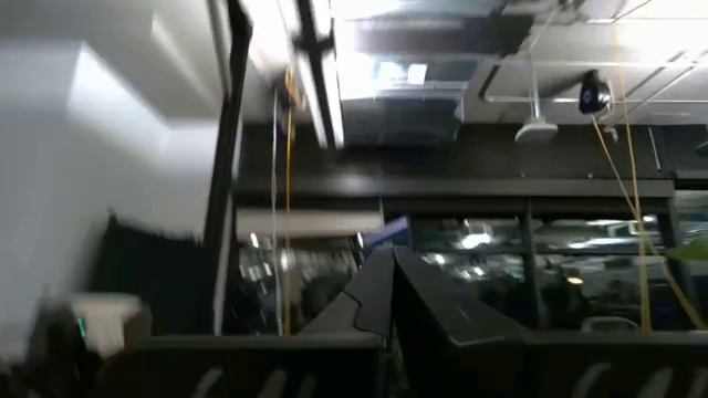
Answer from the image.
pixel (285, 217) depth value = 378cm
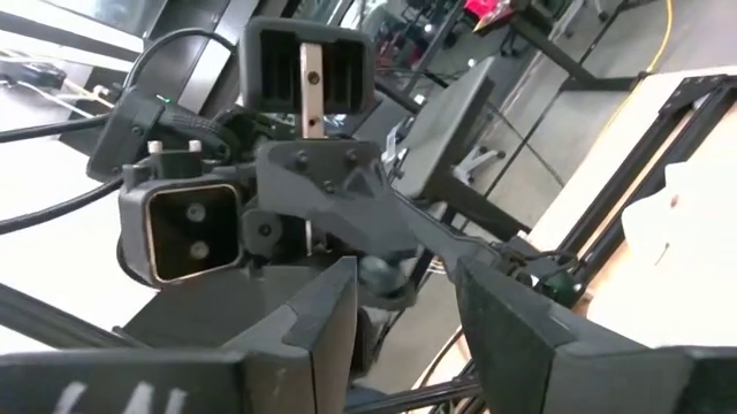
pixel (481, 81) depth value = 102cm
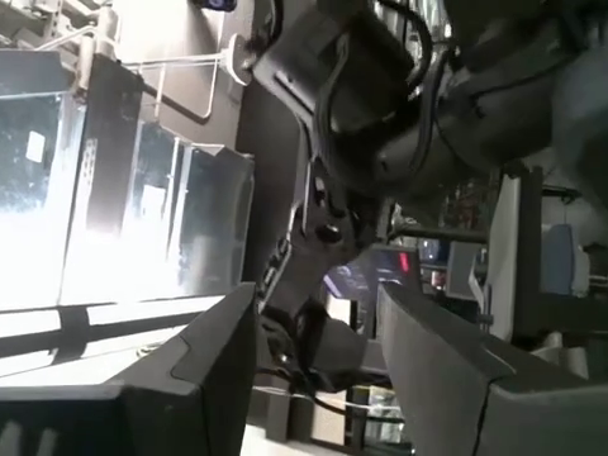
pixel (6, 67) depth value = 142cm
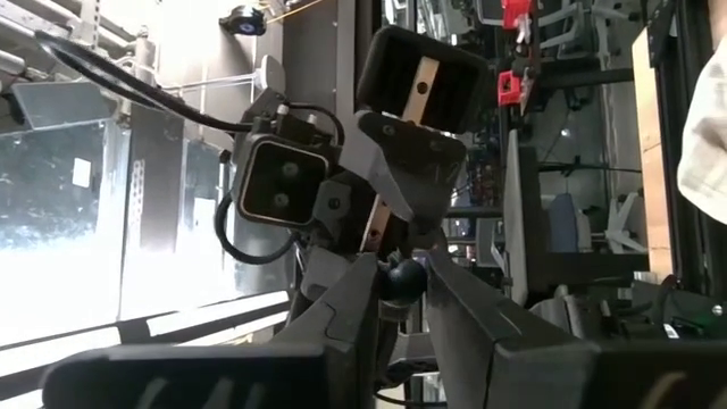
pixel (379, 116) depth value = 18cm
